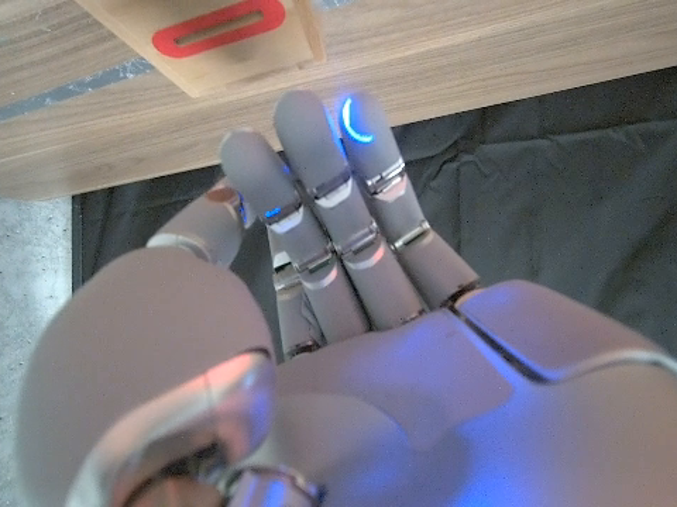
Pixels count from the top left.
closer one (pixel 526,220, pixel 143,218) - Pixel 526,220.
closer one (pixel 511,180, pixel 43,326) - Pixel 511,180.
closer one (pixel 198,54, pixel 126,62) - Pixel 198,54.
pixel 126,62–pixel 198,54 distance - 18.2 cm.
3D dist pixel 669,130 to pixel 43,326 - 112.4 cm.
